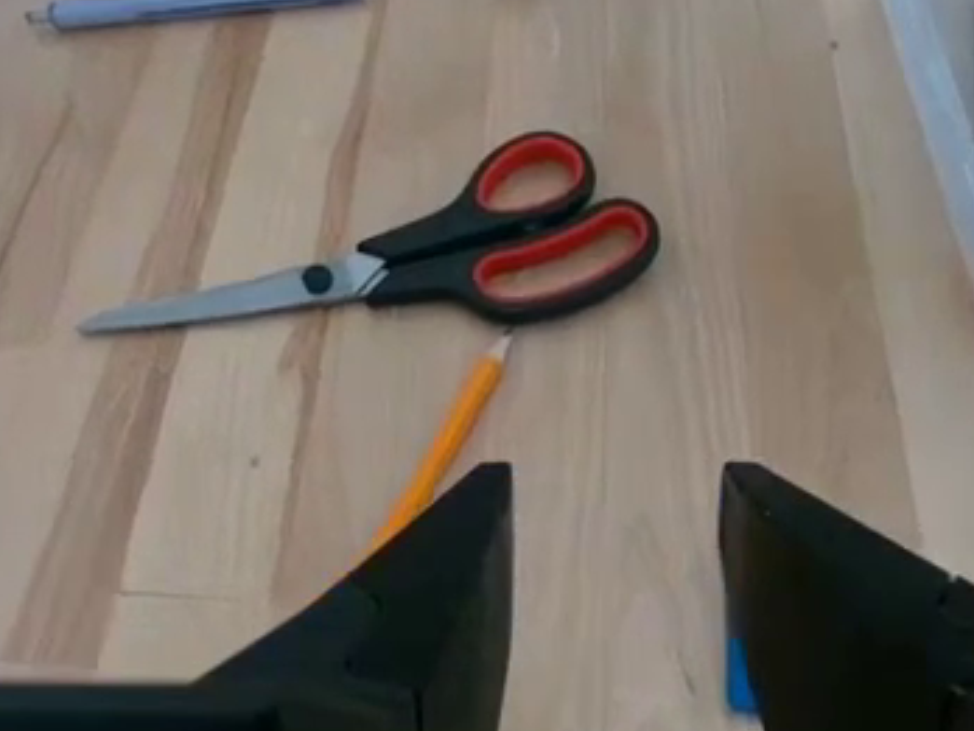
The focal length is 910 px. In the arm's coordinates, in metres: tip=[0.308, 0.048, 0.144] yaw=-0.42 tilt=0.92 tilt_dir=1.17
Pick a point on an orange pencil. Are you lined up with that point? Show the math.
Orange pencil: pixel (482, 379)
Where the gripper would land if it went straight down: (580, 725)
Offset right in the image ≈ -0.028 m
Offset up in the image ≈ 0.102 m
Image right, in the arm's axes = (cos(yaw), sin(yaw)) = (cos(-0.42), sin(-0.42)) = (0.913, -0.408)
Image up, in the arm's axes = (-sin(yaw), cos(yaw)) = (0.408, 0.913)
Move = offset right · image right + offset up · image up = -0.028 · (0.913, -0.408) + 0.102 · (0.408, 0.913) = (0.016, 0.105) m
Target = tip + move = (0.308, 0.048) + (0.016, 0.105) = (0.324, 0.153) m
Length of the move = √(0.016² + 0.105²) = 0.106 m
Lined up (within 0.02 m)? 0.106 ≥ 0.02, so no
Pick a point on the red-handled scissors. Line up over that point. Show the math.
Red-handled scissors: pixel (446, 256)
Where the gripper would land if it went straight down: (580, 725)
Offset right in the image ≈ -0.042 m
Offset up in the image ≈ 0.148 m
Image right, in the arm's axes = (cos(yaw), sin(yaw)) = (cos(-0.42), sin(-0.42)) = (0.913, -0.408)
Image up, in the arm's axes = (-sin(yaw), cos(yaw)) = (0.408, 0.913)
Move = offset right · image right + offset up · image up = -0.042 · (0.913, -0.408) + 0.148 · (0.408, 0.913) = (0.022, 0.152) m
Target = tip + move = (0.308, 0.048) + (0.022, 0.152) = (0.330, 0.200) m
Length of the move = √(0.022² + 0.152²) = 0.154 m
Lined up to begin with (within 0.02 m)? 0.154 ≥ 0.02, so no
